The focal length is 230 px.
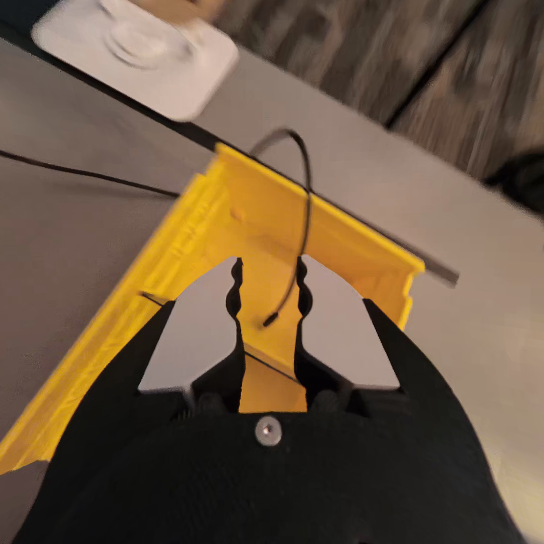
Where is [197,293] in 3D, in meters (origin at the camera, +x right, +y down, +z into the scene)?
(-0.032, 0.009, 0.098)

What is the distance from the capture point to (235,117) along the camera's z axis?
12.78 inches

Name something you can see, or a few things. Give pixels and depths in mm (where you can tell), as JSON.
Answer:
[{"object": "thin black usb cable", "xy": [309, 212]}, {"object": "desk", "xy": [88, 241], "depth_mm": 266}, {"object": "yellow bin", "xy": [265, 218], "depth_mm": 268}]

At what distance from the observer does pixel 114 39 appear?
1.013 ft

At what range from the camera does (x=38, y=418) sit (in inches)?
6.04

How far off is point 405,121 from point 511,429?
153.2 cm

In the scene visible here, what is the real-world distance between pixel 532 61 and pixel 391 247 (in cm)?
258.1

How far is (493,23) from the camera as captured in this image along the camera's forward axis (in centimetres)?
158.1

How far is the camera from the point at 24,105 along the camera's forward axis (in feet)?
0.93

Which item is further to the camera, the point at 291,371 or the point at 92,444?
the point at 291,371

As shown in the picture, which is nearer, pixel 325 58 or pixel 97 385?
pixel 97 385

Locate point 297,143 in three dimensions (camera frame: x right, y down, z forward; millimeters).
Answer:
(38, -187, 332)

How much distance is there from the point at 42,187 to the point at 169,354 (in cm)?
33.4

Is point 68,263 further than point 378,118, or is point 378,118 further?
point 378,118

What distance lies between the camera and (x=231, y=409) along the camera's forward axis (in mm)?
243

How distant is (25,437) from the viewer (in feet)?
0.49

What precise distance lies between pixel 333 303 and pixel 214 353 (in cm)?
5.0

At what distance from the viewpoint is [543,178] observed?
1.23 meters
